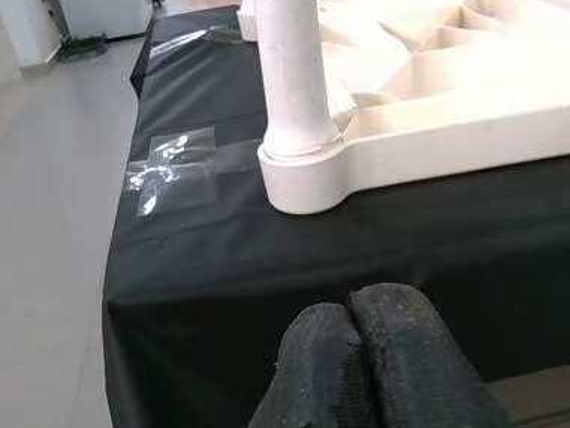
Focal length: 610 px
Which is nearer in depth, the surface at [313, 316] or the surface at [169, 404]?
the surface at [313, 316]
Estimate how far the surface at [313, 316] lies from the surface at [174, 234] in the physical scene. (in centimeters)
29.2 cm
what is distance of the surface at [268, 240] to the camera
(in centimeters)
34.2 cm
